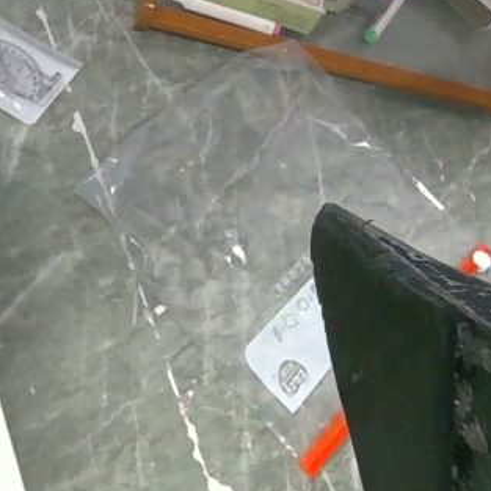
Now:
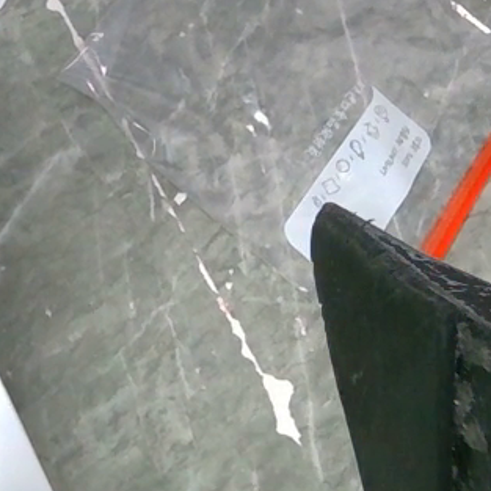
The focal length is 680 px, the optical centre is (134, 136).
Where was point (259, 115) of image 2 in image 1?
[237, 249]
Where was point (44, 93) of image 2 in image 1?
[59, 200]
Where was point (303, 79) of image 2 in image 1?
[279, 224]
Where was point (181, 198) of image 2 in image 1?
[160, 310]
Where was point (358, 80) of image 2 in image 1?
hidden
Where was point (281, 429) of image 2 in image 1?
out of view
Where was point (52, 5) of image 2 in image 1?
[77, 127]
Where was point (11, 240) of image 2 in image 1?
[11, 322]
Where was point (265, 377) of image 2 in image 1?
[210, 480]
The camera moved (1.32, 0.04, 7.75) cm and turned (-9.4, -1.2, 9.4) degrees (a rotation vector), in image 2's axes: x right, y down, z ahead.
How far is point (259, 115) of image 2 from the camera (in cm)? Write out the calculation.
Match in image 1: (237, 249)
Lens distortion: small
With the camera's turn undone = (237, 249) rotated by (9.4, 1.2, -9.4) degrees = (258, 118)
Parallax in y = 118 - 115 = 3 px, too small to triangulate
Estimated depth ≈ 45.3 cm
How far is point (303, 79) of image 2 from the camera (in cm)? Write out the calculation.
Match in image 1: (279, 224)
Lens distortion: small
With the camera's turn undone = (279, 224) rotated by (9.4, 1.2, -9.4) degrees = (296, 87)
Parallax in y = 87 - 79 = 8 px, too small to triangulate
Estimated depth ≈ 47.1 cm
